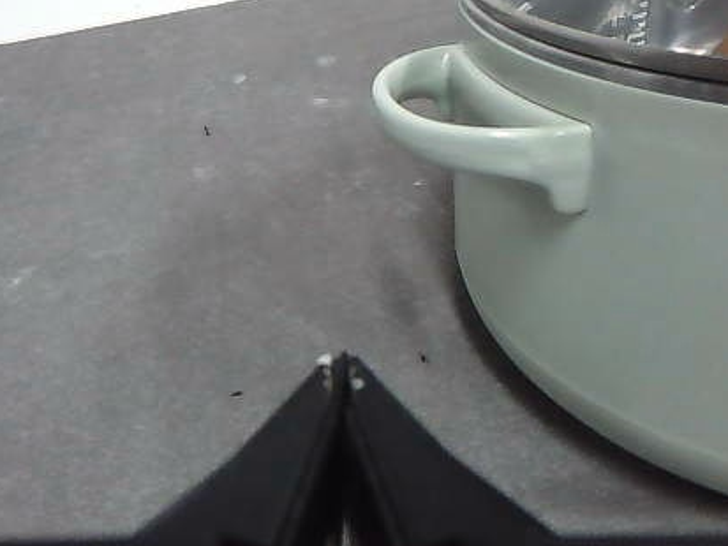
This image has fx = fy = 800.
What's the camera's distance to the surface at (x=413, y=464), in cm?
Around 9.4 cm.
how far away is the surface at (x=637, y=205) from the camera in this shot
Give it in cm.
Around 19.6 cm.
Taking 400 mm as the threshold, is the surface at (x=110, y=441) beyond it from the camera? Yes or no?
No.
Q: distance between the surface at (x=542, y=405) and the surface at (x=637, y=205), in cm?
Around 11.0 cm.
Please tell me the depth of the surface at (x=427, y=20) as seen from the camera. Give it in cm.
Around 62.3 cm.
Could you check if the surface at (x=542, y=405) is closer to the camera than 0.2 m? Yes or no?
No.
